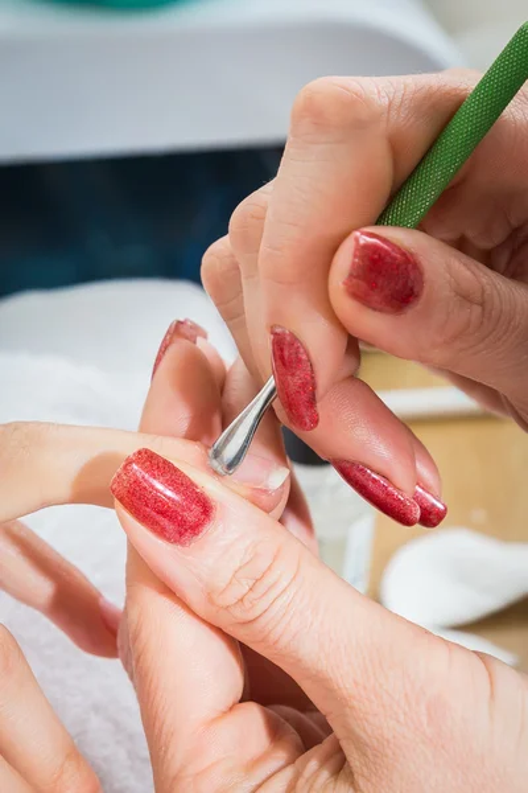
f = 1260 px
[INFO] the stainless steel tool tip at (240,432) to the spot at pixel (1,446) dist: 0.04 metres
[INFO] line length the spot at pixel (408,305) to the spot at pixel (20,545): 0.08 metres
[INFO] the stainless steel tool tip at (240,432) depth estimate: 0.19 metres
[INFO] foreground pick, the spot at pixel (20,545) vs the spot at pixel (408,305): The spot at pixel (408,305)
